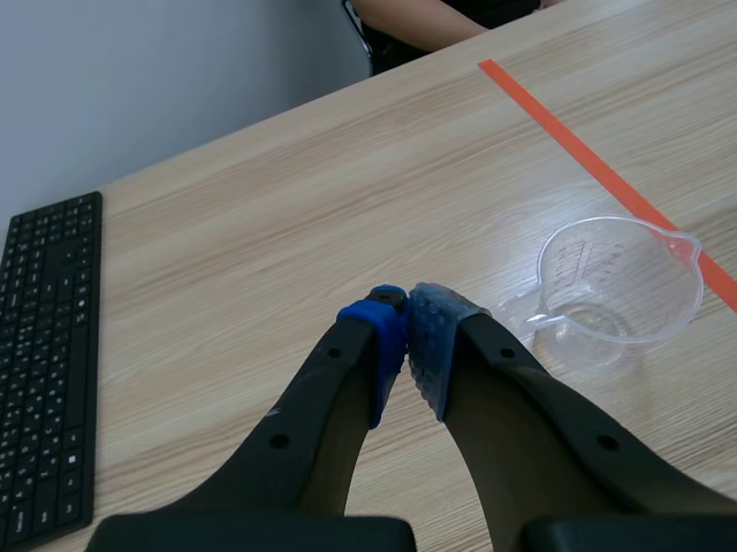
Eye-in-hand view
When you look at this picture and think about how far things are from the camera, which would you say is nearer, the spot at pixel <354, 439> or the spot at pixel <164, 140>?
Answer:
the spot at pixel <354, 439>
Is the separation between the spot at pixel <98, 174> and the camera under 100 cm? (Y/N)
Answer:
Y
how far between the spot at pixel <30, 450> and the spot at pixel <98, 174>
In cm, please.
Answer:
~44.7 cm
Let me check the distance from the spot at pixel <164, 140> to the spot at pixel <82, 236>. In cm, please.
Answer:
~30.8 cm
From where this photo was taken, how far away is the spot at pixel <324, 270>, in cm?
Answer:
~44.2 cm
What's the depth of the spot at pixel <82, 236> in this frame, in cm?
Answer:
~53.2 cm
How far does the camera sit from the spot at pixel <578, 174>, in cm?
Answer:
~44.5 cm
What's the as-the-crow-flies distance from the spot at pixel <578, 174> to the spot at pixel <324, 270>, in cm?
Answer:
~26.8 cm
